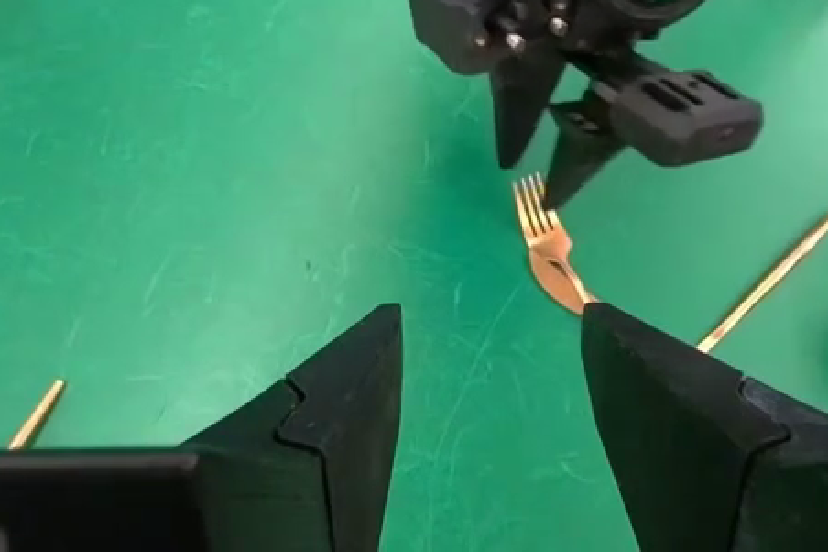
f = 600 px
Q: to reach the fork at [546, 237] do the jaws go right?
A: Yes.
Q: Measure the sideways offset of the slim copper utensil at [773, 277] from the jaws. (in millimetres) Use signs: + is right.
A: 195
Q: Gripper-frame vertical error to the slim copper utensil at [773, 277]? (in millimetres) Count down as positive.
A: 98
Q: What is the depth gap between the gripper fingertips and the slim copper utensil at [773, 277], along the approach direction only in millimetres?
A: 236
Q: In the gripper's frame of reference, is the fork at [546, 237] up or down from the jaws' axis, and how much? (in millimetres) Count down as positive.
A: 70
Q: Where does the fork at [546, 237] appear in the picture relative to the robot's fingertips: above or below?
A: Above.
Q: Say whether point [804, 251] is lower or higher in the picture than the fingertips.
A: Higher.
